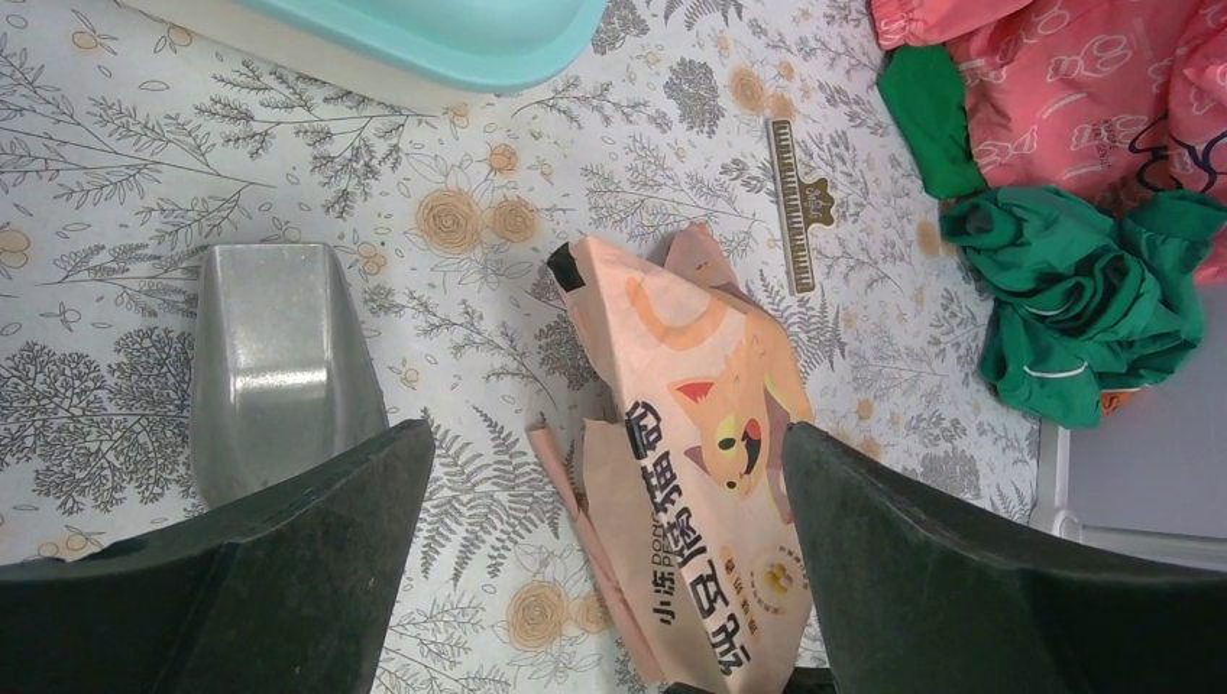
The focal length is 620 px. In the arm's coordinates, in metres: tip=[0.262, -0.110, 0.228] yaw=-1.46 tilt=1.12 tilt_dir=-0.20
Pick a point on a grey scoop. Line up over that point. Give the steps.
Grey scoop: pixel (287, 398)
Going straight down, the gripper lands at: (394, 441)
Gap right in the picture ≈ -0.053 m
Gap up in the picture ≈ 0.021 m
Picture right, in the arm's axes = (cos(yaw), sin(yaw)) = (cos(-1.46), sin(-1.46)) = (0.111, -0.994)
Picture up, in the arm's axes = (-sin(yaw), cos(yaw)) = (0.994, 0.111)
Move = gap right × picture right + gap up × picture up = -0.053 × (0.111, -0.994) + 0.021 × (0.994, 0.111) = (0.015, 0.055) m
New position = tip + move = (0.262, -0.110) + (0.015, 0.055) = (0.277, -0.055) m
Distance to move = √(0.015² + 0.055²) = 0.057 m
Lined up already (within 0.02 m)? 0.057 ≥ 0.02, so no
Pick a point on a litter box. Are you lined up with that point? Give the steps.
Litter box: pixel (420, 54)
Going straight down, the gripper lands at: (394, 441)
Gap right in the picture ≈ -0.021 m, ignoring height (the point only appears right of the landing spot because of the viewpoint)
Gap up in the picture ≈ 0.163 m
Picture right, in the arm's axes = (cos(yaw), sin(yaw)) = (cos(-1.46), sin(-1.46)) = (0.111, -0.994)
Picture up, in the arm's axes = (-sin(yaw), cos(yaw)) = (0.994, 0.111)
Move = gap right × picture right + gap up × picture up = -0.021 × (0.111, -0.994) + 0.163 × (0.994, 0.111) = (0.160, 0.039) m
New position = tip + move = (0.262, -0.110) + (0.160, 0.039) = (0.422, -0.071) m
Distance to move = √(0.160² + 0.039²) = 0.165 m
Lined up (within 0.02 m)? 0.165 ≥ 0.02, so no
